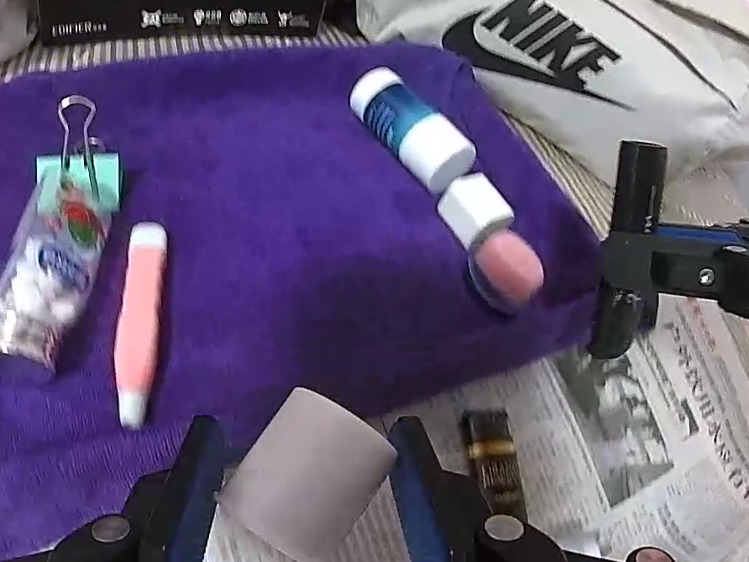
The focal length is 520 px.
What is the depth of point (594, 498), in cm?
20.2
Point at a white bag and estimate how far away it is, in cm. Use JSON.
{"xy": [595, 21], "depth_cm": 27.2}
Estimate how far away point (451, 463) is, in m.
0.201
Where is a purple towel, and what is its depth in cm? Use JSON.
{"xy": [315, 267], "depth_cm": 23.7}
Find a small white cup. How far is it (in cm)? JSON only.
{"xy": [315, 469], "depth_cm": 9.8}
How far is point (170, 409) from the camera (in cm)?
18.7
